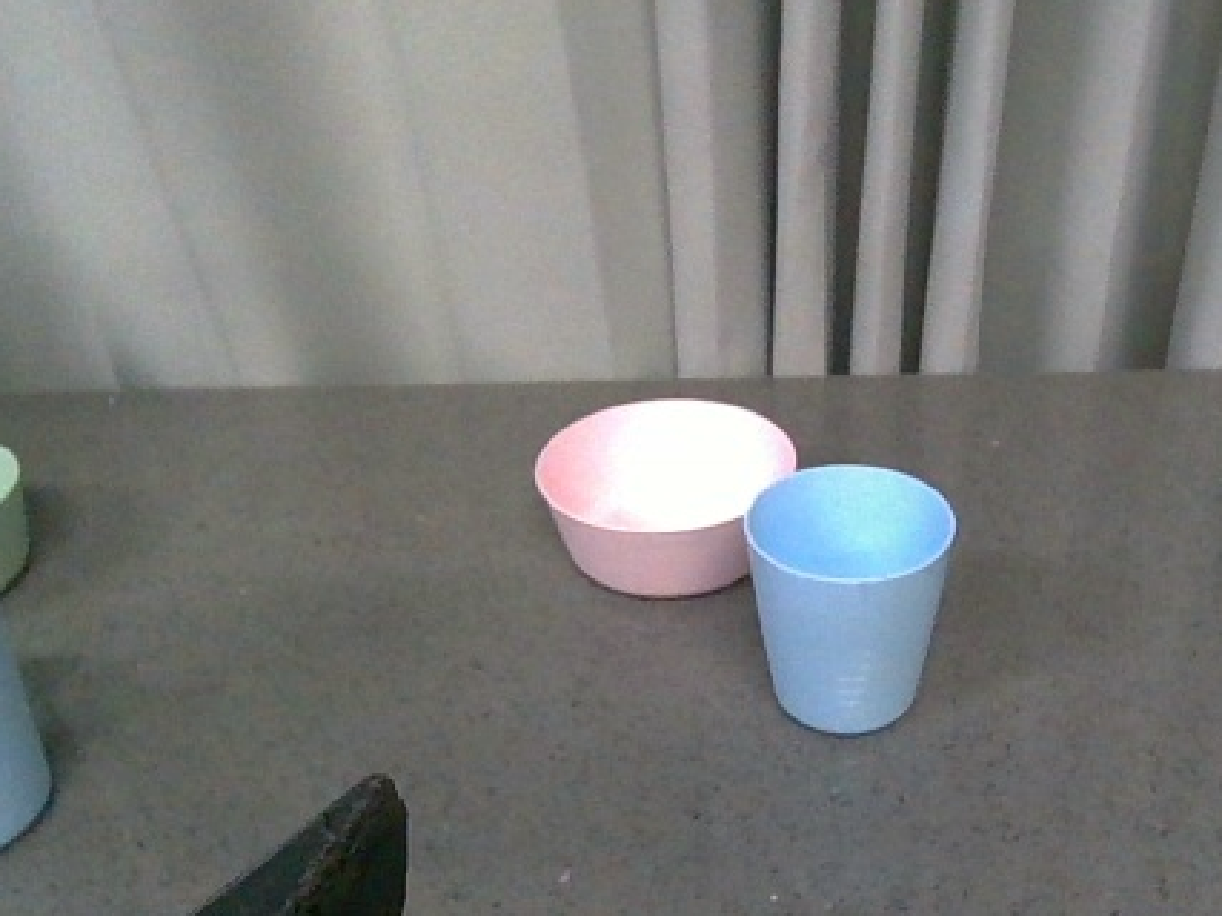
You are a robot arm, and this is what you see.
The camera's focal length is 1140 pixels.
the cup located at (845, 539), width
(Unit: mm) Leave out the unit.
66
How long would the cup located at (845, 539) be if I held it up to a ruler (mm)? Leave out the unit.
102
